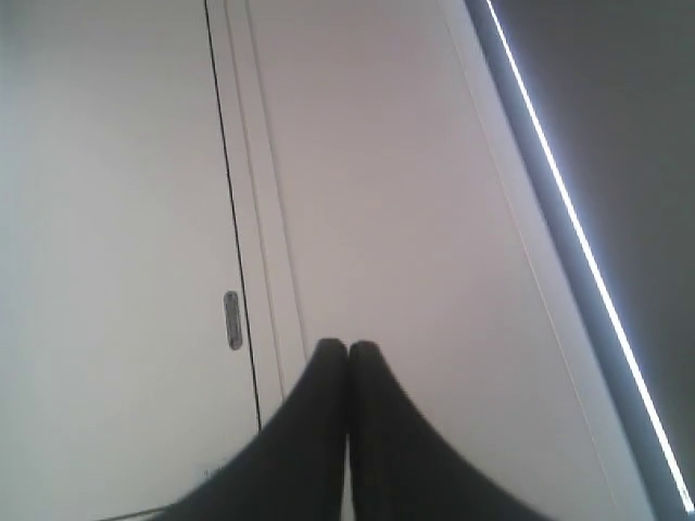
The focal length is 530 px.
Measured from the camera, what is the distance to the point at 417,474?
0.222ft

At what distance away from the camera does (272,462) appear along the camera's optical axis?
0.071 m

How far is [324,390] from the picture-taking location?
9.1 centimetres

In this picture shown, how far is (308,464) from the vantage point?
0.233 ft

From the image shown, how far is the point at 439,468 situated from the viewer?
7.0 cm

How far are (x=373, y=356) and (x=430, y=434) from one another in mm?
28

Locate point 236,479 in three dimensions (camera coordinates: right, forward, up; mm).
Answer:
(-14, 66, -30)

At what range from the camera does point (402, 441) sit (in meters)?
0.077

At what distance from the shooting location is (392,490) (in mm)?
65

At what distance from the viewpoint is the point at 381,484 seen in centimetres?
6.8

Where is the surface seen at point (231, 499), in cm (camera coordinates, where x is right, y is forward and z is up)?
(-1.3, 6.2, -3.0)
